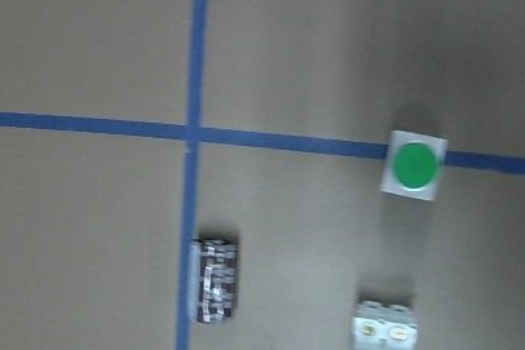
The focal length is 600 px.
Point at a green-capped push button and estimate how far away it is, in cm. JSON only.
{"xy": [414, 164], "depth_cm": 34.6}
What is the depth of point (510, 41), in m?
0.36
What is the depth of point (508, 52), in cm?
36.0
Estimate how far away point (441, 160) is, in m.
0.36
